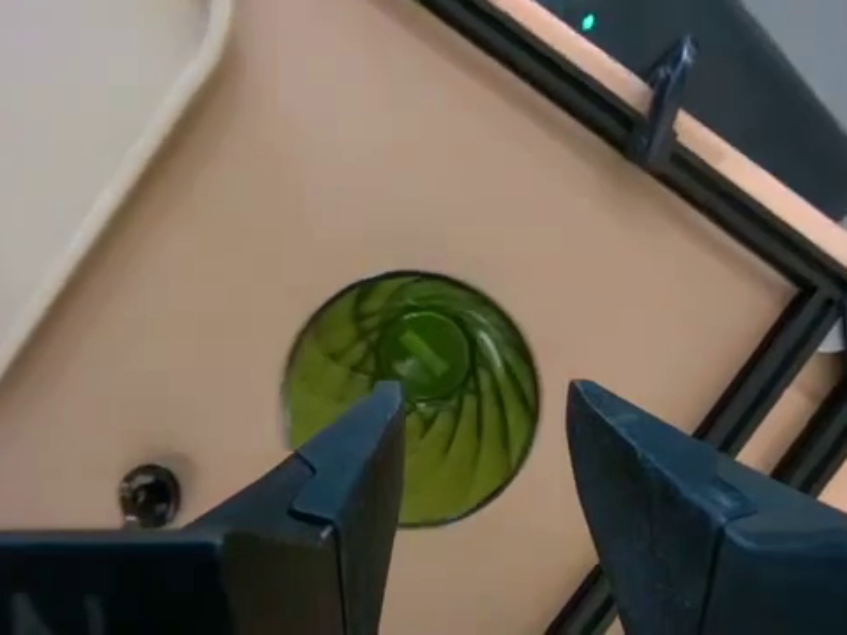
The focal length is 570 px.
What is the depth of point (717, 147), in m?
0.343
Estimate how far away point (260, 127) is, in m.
0.350
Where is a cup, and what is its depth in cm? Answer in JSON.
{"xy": [433, 381], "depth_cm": 35.2}
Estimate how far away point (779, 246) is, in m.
0.339
